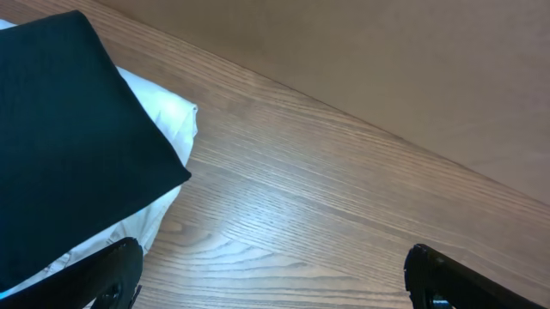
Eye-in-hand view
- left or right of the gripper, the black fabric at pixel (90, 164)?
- The lateral correction needed for the black fabric at pixel (90, 164) is to the left.
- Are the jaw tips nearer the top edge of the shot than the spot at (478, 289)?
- Yes.
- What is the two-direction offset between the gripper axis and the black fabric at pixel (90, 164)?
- To line the gripper up with the black fabric at pixel (90, 164) in its own frame, it should move 17 cm to the left and 5 cm down.
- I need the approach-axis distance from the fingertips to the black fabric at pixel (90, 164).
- The black fabric at pixel (90, 164) lies ahead of the gripper tips, along the gripper axis, by 15 cm.
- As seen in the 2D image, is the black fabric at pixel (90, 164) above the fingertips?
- Yes.
